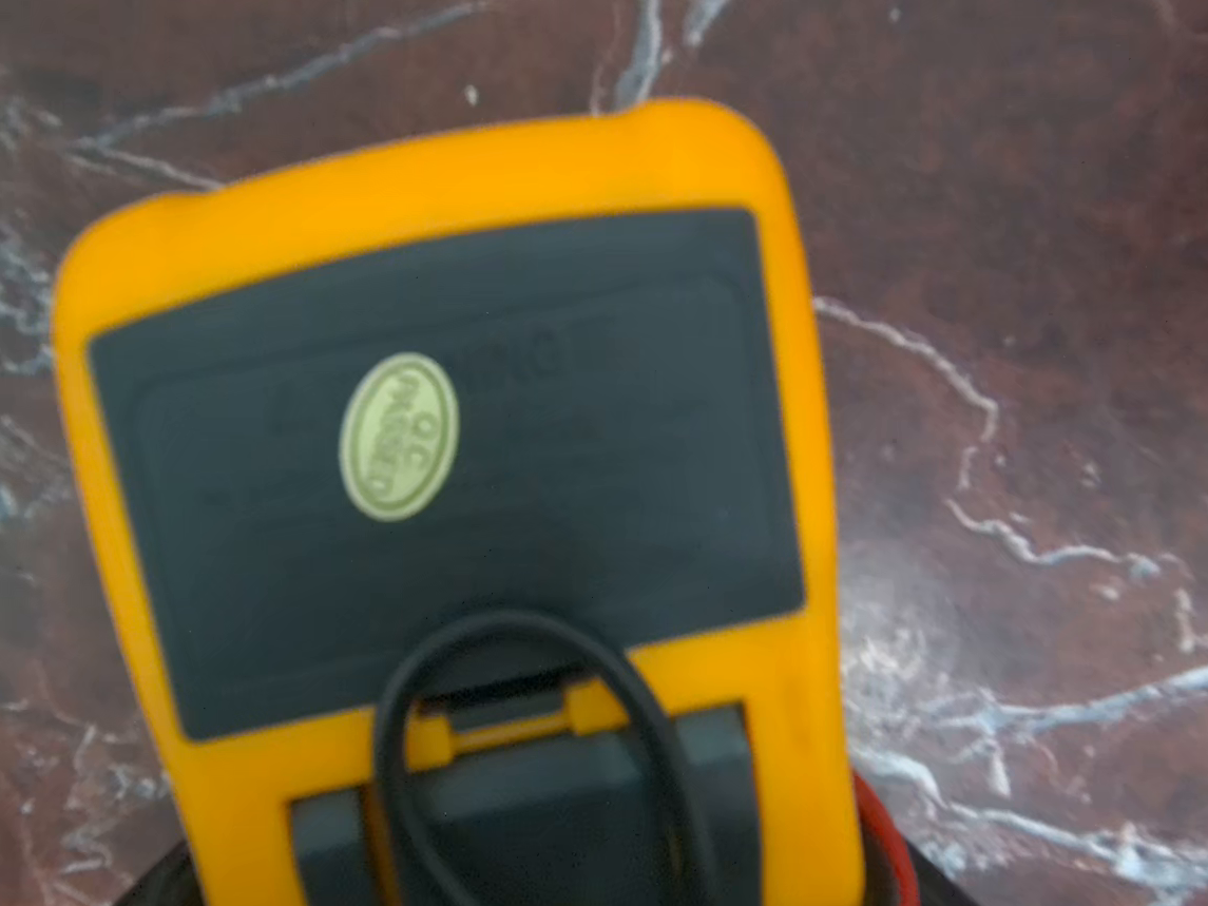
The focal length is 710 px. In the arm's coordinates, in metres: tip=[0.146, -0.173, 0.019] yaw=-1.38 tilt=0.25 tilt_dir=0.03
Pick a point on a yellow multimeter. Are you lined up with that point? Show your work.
Yellow multimeter: pixel (457, 488)
Spot straight below the gripper: (532, 792)
Error right in the image ~ -0.007 m
Error up in the image ~ 0.054 m
Image right, in the arm's axes = (cos(yaw), sin(yaw)) = (cos(-1.38), sin(-1.38)) = (0.190, -0.982)
Image up, in the arm's axes = (-sin(yaw), cos(yaw)) = (0.982, 0.190)
Move = error right * image right + error up * image up = -0.007 * (0.190, -0.982) + 0.054 * (0.982, 0.190) = (0.052, 0.017) m
Goal = tip + move = (0.146, -0.173) + (0.052, 0.017) = (0.198, -0.156) m
Distance to move = sqrt(0.052**2 + 0.017**2) = 0.055 m
Lined up (within 0.02 m)? 0.055 >= 0.02, so no
